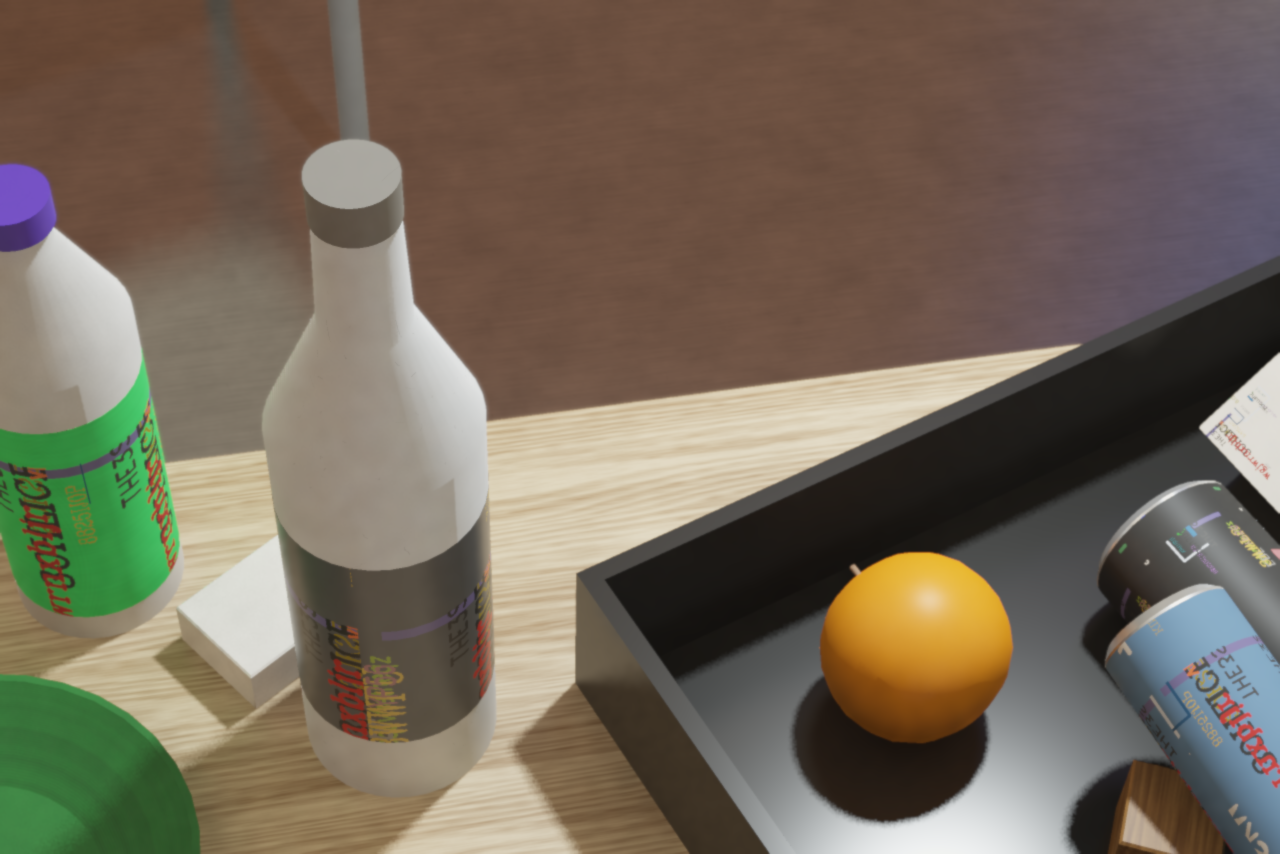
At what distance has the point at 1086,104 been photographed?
2.462 m

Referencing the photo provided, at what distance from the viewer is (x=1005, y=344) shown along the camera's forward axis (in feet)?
7.356

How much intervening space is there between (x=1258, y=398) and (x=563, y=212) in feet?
4.682

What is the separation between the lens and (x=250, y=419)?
215.7cm

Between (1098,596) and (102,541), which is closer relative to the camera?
(102,541)

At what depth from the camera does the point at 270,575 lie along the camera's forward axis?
3.126 ft

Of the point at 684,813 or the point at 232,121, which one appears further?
the point at 232,121

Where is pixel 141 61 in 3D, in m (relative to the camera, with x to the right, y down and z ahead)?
(-0.525, -0.385, 2.465)

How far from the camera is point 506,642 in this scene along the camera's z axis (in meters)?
0.963

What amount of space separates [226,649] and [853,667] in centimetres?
24.8

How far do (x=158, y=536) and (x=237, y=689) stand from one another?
69 mm

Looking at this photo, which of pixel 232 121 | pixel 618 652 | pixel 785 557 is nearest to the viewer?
pixel 618 652

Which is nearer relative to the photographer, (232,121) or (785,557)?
(785,557)

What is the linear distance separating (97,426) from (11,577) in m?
0.142

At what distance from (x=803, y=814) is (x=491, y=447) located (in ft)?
0.737

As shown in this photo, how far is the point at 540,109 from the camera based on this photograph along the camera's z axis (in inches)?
95.85

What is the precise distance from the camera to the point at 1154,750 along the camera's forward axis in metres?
0.935

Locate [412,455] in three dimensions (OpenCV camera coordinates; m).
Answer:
(-0.075, 0.009, 0.768)

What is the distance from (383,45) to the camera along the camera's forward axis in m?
2.491

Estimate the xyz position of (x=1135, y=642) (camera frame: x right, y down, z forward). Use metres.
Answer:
(0.182, 0.079, 0.861)

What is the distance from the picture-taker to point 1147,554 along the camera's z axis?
0.928 m

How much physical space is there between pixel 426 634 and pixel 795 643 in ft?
0.624

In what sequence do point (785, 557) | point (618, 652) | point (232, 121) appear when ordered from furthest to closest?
point (232, 121) → point (785, 557) → point (618, 652)
